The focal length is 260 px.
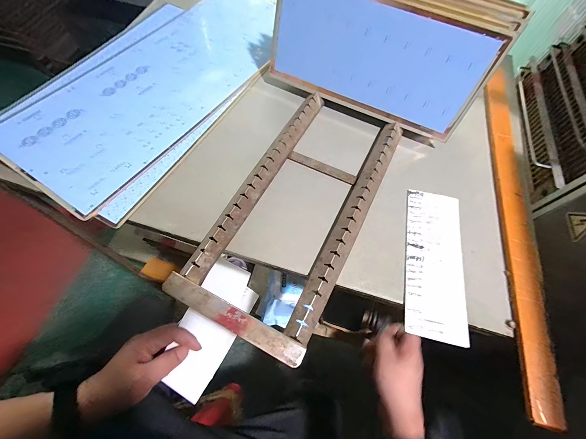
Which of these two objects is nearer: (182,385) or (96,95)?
(182,385)

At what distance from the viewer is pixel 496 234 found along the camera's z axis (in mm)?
375

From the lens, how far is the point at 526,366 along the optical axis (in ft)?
0.97

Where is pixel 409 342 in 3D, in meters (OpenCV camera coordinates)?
(0.175, 0.185, 0.397)

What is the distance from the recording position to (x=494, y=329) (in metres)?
0.32

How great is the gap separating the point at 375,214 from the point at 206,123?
317 mm

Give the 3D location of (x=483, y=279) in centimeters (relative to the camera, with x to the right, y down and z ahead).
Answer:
(25.4, 8.0, 35.3)

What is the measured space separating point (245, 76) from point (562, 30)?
148.5cm

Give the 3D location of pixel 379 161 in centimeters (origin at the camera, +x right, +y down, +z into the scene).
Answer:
(13.3, -9.0, 40.7)

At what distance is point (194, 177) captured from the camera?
416 mm

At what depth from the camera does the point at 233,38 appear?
21.81 inches

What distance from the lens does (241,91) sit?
19.36 inches

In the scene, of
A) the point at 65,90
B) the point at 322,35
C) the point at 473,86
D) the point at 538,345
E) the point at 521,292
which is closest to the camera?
the point at 538,345

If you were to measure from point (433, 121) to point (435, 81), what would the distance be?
2.35 inches

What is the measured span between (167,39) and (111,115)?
0.22 m

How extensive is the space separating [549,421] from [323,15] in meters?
0.57

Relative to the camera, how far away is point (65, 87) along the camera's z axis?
46.2 centimetres

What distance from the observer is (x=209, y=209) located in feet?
1.32

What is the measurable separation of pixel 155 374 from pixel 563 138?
88.0 cm

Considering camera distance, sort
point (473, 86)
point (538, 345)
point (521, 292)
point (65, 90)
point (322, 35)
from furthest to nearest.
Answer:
point (65, 90) → point (322, 35) → point (473, 86) → point (521, 292) → point (538, 345)

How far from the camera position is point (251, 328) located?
29.2 cm

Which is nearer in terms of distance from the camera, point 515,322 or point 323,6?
point 515,322

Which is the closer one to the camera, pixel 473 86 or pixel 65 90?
pixel 473 86
